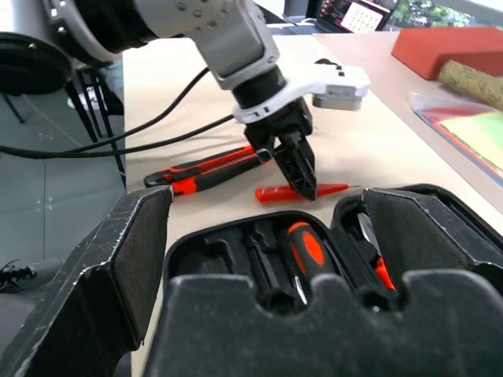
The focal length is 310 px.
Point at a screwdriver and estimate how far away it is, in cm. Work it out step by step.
Position in the image: (311, 257)
Edges: (293, 256), (323, 244)
Apparent size = sqrt((323 - 293)**2 + (256 - 244)**2) = 32 px
True size ~ 2.6 cm
Depth = focal length * true size / apparent size = 310 * 2.6 / 32 = 25.2 cm
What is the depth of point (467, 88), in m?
0.484
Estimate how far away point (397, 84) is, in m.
0.533
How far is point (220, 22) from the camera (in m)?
0.222
